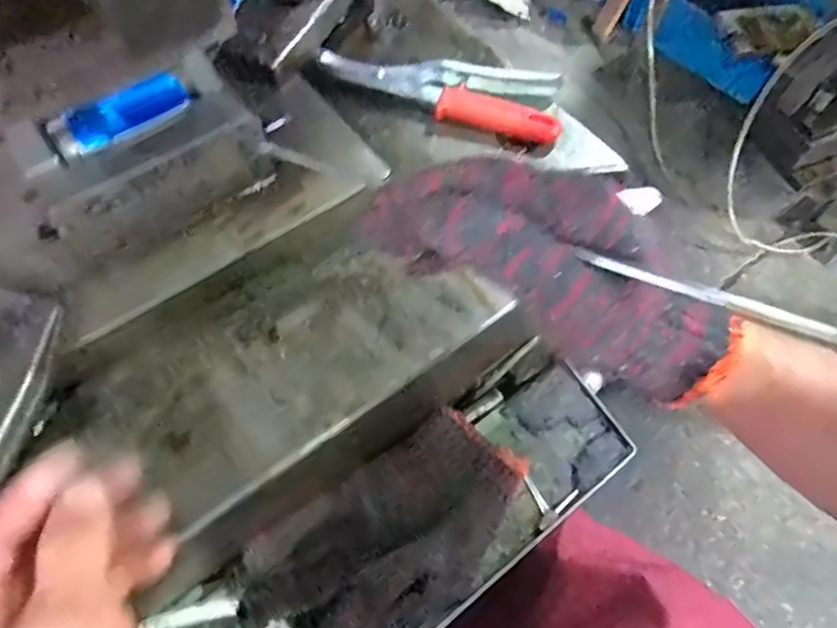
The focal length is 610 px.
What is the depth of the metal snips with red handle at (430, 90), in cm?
46.1
